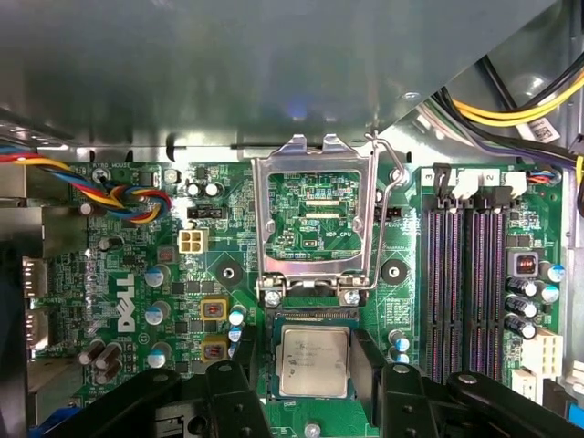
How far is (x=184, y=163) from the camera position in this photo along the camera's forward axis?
6.31 inches

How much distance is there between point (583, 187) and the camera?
14.3cm

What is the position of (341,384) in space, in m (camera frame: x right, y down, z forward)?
(0.023, 0.071, 0.160)

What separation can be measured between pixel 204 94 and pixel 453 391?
4.21 inches

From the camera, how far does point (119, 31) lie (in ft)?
0.196

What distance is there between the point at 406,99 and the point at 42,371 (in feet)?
0.554

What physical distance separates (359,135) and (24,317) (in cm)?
13.1

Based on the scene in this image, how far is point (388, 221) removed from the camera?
0.162 meters

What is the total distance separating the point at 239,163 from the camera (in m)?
0.161

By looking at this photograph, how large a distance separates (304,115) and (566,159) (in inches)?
4.80

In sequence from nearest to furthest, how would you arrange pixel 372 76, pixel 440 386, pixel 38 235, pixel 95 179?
pixel 372 76 < pixel 440 386 < pixel 38 235 < pixel 95 179

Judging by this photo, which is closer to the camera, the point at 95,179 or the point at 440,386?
the point at 440,386

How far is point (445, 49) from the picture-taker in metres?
0.067

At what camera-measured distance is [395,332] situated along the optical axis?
0.167 meters

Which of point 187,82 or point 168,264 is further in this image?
point 168,264

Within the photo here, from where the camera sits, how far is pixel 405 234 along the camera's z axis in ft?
0.541

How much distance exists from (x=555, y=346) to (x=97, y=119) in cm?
20.5

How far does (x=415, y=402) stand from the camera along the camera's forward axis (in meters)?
0.090

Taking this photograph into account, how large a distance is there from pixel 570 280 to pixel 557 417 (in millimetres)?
120

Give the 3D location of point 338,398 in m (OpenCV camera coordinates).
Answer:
(0.022, 0.078, 0.162)

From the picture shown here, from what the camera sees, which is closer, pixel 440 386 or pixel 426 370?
pixel 440 386

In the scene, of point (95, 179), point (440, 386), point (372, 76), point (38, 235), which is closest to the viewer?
point (372, 76)

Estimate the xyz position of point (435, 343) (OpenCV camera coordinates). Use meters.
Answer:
(0.066, 0.053, 0.163)
